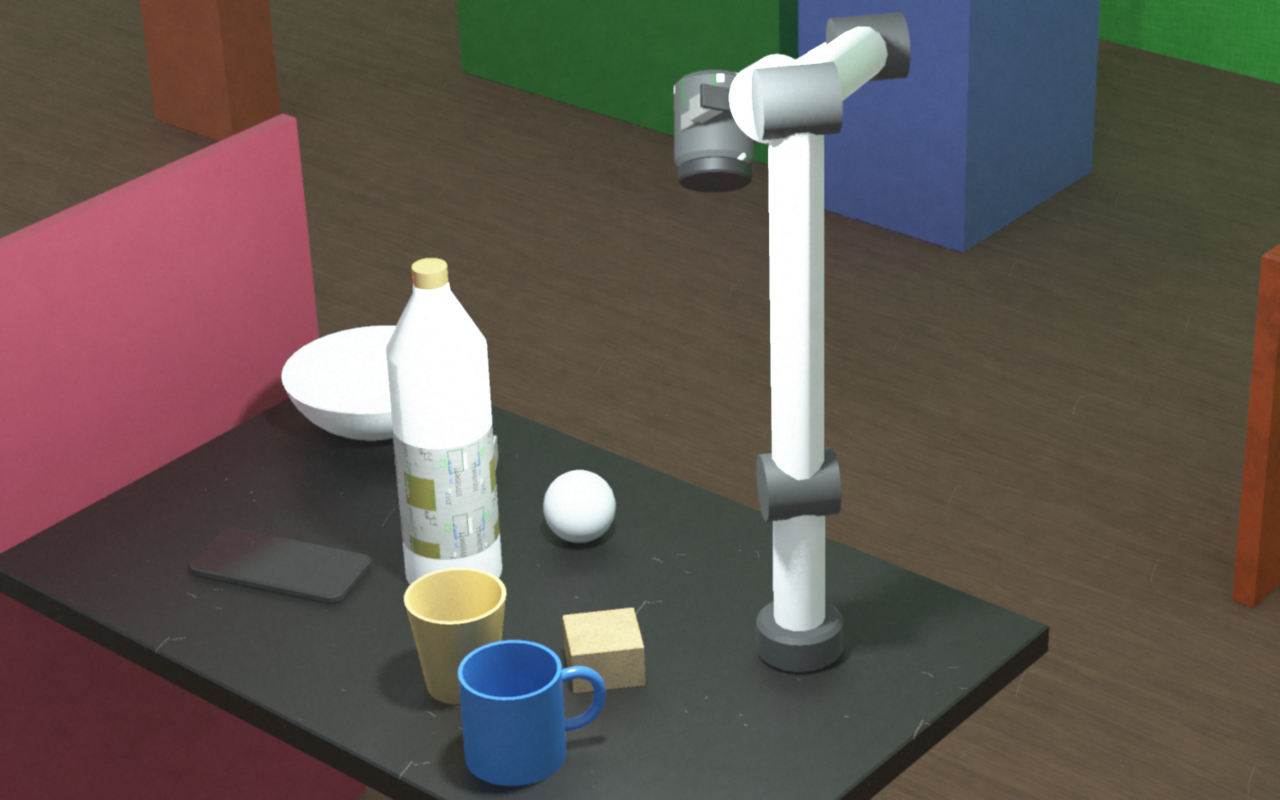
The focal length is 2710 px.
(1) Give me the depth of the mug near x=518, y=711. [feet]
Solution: Roughly 7.1 feet.
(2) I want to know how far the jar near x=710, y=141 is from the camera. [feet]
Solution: Close to 8.2 feet.
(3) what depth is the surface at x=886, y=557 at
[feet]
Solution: 11.9 feet, roughly.
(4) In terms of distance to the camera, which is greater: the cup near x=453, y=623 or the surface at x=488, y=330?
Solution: That would be the surface at x=488, y=330.
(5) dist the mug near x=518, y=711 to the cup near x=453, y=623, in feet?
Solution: I'd say 0.4 feet.
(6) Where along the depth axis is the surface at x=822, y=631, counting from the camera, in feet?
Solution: I'd estimate 7.6 feet.
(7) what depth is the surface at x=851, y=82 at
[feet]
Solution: It's 7.1 feet away.
